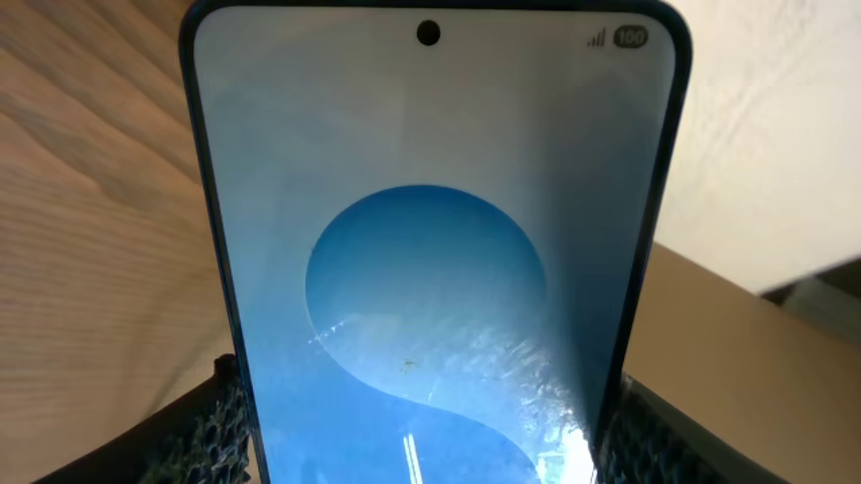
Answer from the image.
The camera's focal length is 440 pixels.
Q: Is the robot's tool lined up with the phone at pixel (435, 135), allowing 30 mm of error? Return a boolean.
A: false
